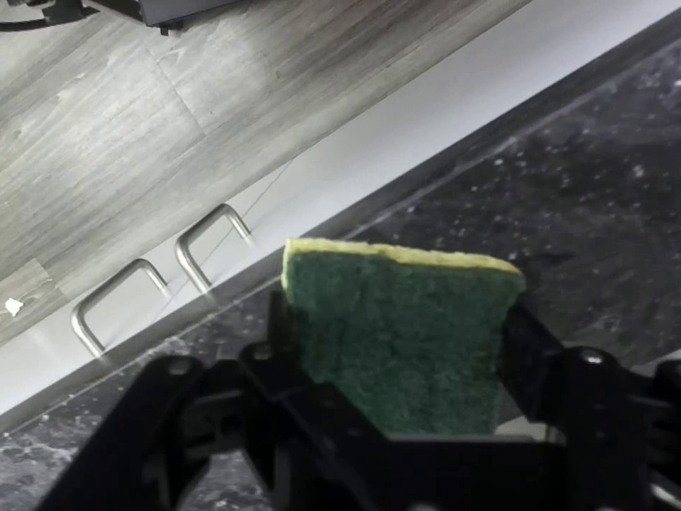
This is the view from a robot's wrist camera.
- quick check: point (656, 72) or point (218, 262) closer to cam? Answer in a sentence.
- Point (656, 72) is closest.
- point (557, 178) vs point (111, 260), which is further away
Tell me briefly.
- Looks like point (111, 260).
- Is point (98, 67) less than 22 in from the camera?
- Nope.
